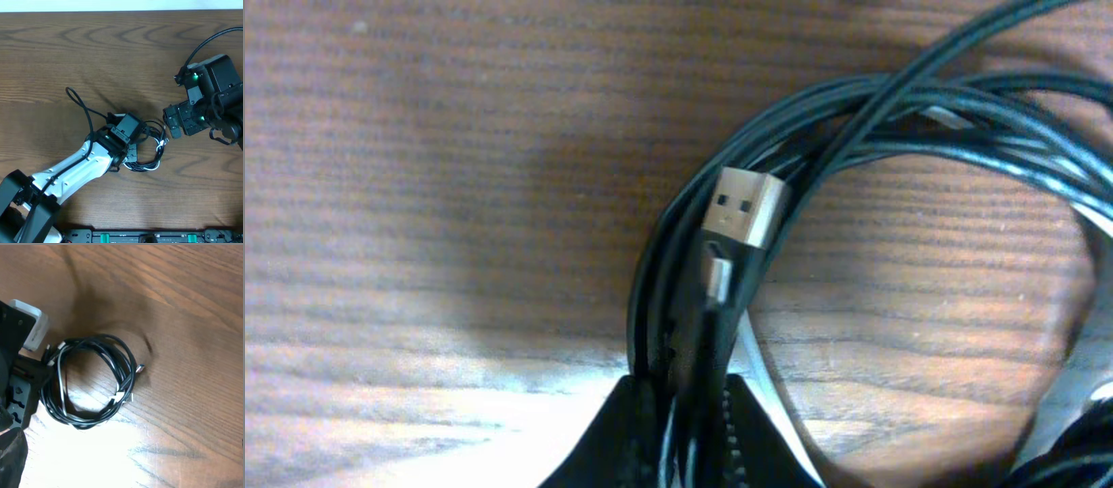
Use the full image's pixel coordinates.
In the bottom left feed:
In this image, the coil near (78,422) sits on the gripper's left.
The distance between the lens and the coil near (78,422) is 0.32 m.
